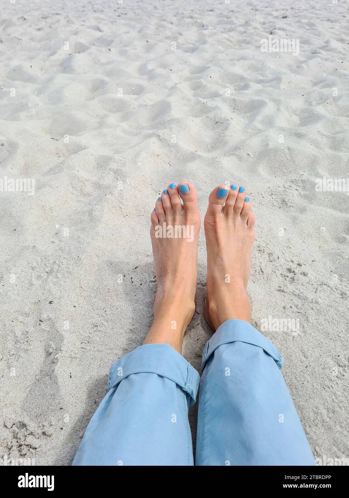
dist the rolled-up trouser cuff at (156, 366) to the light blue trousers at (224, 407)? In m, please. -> The distance of the rolled-up trouser cuff at (156, 366) from the light blue trousers at (224, 407) is about 0.132m.
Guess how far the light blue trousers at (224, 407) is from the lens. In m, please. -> The depth of the light blue trousers at (224, 407) is 0.721m.
